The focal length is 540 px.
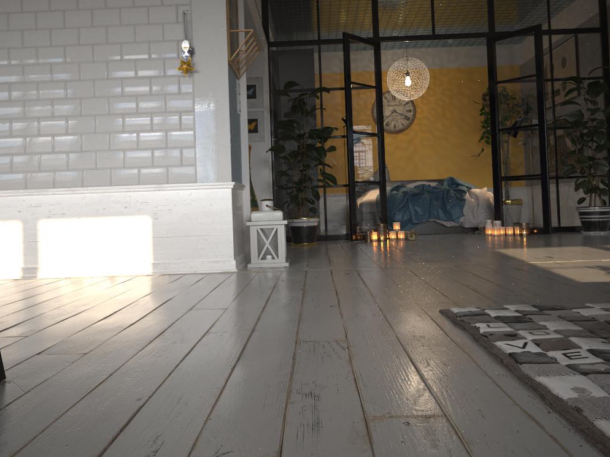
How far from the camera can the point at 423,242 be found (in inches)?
221

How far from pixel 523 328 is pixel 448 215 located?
5.22 meters

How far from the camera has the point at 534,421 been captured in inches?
41.3

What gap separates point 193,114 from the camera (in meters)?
3.57

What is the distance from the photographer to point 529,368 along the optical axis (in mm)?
1290

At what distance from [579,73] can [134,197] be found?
5.33 m

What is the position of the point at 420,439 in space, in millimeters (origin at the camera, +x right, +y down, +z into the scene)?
(205, 375, 996)

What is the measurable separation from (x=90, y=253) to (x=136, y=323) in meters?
1.77

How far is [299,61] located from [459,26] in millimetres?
1932

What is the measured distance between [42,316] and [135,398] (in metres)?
1.25

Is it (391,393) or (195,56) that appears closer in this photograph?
(391,393)

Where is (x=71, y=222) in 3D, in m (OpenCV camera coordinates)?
(-1.57, -0.04, 3.64)

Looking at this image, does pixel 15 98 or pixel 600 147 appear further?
pixel 600 147

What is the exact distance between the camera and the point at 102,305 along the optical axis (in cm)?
249

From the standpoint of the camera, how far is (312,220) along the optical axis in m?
5.62

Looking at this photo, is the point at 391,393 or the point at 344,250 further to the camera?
the point at 344,250

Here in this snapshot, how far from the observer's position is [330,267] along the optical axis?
12.0ft

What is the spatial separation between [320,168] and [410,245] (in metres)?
1.48

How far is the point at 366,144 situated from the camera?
6.11m

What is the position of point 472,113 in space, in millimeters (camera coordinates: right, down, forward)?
(2788, -1920, 8918)

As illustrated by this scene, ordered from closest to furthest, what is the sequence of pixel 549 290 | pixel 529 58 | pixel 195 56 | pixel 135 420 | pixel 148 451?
pixel 148 451 < pixel 135 420 < pixel 549 290 < pixel 195 56 < pixel 529 58

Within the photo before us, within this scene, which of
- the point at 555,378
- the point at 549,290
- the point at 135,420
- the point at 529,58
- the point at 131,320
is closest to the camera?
the point at 135,420

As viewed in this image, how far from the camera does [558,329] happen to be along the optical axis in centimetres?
165
